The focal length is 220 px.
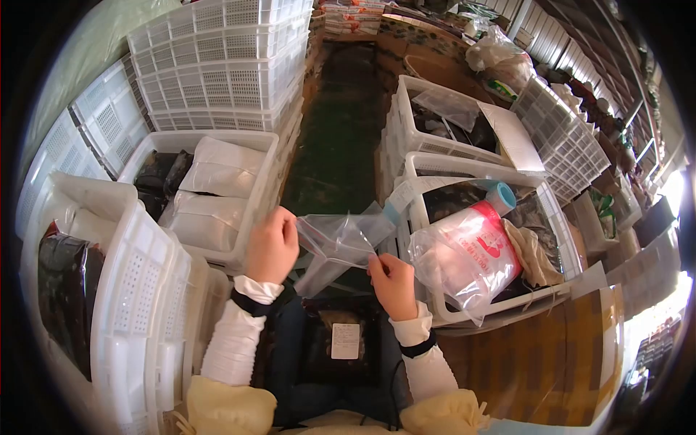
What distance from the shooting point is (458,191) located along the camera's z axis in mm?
531

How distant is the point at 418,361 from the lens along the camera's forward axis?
292 mm

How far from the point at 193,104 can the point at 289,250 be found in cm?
65.2

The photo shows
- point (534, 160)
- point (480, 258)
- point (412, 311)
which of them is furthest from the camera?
point (534, 160)

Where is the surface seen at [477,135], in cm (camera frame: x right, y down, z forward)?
(41.9, -29.9, 65.0)

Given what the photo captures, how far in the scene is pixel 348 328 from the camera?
36.8cm

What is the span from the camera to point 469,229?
0.41 meters

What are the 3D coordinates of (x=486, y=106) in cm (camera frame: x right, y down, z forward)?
(49.1, -43.4, 65.2)

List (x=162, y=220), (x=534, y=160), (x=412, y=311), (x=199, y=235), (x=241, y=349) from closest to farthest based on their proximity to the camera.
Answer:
(x=241, y=349), (x=412, y=311), (x=199, y=235), (x=162, y=220), (x=534, y=160)

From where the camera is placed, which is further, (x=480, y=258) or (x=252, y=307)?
(x=480, y=258)

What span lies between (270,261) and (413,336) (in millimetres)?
232

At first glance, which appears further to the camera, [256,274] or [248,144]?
[248,144]

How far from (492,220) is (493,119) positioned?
439mm

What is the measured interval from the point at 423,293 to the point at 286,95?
704 millimetres

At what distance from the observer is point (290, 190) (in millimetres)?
1060

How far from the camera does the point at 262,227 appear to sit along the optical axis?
0.27 metres

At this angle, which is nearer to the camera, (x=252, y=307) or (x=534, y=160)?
(x=252, y=307)

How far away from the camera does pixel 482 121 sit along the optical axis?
0.66 metres

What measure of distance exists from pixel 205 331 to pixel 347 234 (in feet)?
1.02

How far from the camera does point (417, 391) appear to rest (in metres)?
0.29

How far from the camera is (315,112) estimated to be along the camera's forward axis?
1415mm

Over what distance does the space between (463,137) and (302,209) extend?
729 millimetres

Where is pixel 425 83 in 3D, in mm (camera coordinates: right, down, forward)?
(283, -565, 752)
